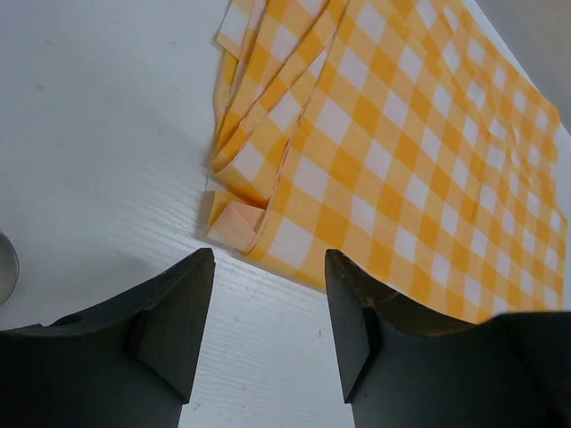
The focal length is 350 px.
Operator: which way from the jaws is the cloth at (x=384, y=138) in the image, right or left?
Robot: right
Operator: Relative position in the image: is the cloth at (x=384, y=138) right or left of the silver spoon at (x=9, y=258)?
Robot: right
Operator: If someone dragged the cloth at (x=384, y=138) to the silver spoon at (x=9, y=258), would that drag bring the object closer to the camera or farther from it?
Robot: closer
